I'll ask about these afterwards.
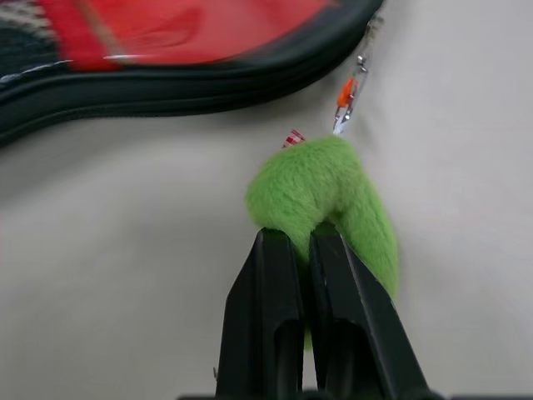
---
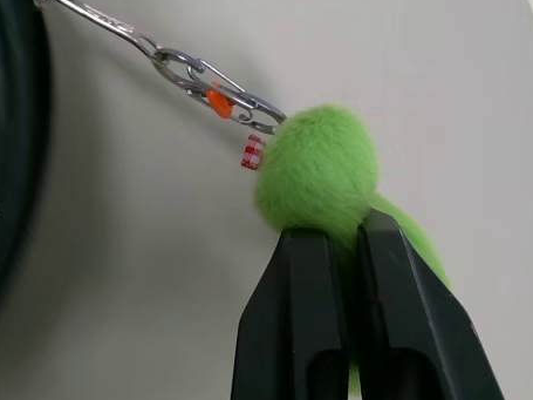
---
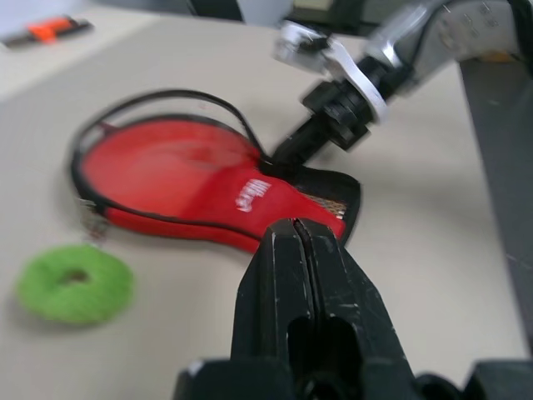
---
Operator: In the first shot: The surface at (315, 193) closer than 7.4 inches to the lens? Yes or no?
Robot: yes
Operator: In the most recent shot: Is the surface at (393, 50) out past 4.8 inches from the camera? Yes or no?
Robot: yes
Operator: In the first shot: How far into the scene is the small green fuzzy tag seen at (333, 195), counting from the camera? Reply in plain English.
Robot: In camera coordinates, the small green fuzzy tag seen at (333, 195) has a depth of 3.6 inches.
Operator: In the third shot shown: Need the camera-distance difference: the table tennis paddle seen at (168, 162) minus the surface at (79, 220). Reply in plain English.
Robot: The difference in camera distance, the table tennis paddle seen at (168, 162) minus the surface at (79, 220), is 2.1 inches.
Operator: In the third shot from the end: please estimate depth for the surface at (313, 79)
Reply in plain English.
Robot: Relative to the camera, the surface at (313, 79) sits at a depth of 5.4 inches.
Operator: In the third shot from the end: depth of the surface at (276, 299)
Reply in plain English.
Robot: The camera is separated from the surface at (276, 299) by 2.5 inches.
